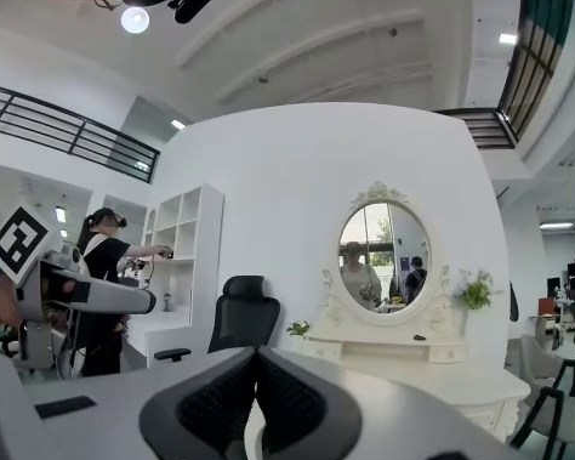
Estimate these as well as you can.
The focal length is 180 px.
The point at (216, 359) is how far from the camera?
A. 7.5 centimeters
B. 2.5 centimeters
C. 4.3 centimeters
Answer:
A
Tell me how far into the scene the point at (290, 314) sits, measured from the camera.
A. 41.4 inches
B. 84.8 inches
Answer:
A
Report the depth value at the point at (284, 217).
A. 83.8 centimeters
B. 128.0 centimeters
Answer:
B
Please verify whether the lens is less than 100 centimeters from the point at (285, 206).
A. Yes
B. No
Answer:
B
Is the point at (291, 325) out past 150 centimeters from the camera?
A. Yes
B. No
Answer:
B
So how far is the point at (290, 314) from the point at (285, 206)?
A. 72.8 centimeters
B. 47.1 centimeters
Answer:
A
